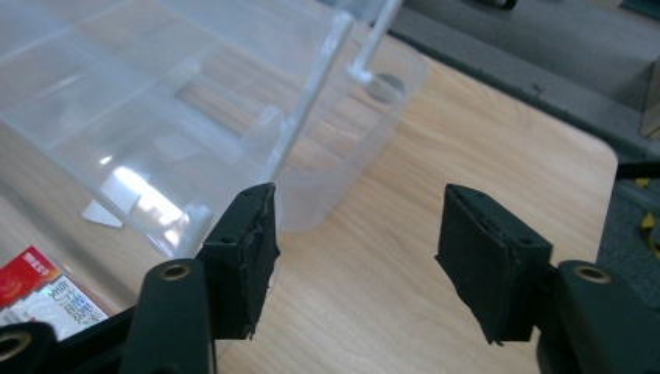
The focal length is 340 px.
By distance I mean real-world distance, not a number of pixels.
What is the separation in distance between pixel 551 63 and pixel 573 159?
1.351m

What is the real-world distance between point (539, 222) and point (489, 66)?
125.9cm

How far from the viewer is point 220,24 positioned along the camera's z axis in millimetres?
398

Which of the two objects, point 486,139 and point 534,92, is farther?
point 534,92

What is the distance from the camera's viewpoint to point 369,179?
31.3 cm

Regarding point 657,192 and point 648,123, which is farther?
point 648,123

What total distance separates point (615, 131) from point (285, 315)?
149.4cm

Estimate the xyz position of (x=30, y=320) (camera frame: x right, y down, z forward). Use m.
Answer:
(-0.180, 0.080, 0.202)

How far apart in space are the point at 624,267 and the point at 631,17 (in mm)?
1422

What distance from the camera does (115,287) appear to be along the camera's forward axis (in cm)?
24.1

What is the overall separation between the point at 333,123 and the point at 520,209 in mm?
195

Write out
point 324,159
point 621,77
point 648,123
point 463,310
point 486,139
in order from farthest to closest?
1. point 621,77
2. point 648,123
3. point 486,139
4. point 324,159
5. point 463,310

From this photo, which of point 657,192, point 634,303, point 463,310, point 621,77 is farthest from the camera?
point 621,77

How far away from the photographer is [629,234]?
1046 millimetres

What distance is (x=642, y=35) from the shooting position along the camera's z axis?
1.601 metres

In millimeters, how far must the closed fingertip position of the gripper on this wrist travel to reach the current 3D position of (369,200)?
191

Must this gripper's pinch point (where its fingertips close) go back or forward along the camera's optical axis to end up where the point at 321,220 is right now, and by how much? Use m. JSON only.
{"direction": "forward", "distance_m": 0.174}

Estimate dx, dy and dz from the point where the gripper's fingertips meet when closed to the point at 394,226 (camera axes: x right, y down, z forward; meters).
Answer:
(0.048, 0.025, 0.178)

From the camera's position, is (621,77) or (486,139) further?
(621,77)

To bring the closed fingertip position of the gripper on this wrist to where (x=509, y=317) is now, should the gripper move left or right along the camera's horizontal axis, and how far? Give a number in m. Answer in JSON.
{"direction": "right", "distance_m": 0.030}

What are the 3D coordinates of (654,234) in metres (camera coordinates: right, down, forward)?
(1.013, 0.145, 1.044)

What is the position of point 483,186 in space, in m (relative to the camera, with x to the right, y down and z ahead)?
(0.148, -0.002, 0.322)

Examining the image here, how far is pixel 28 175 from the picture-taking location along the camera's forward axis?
0.921ft

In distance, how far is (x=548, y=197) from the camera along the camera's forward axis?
32.3 cm

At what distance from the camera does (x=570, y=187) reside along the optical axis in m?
0.332

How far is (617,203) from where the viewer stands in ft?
3.619

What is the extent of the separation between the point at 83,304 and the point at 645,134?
167.5cm
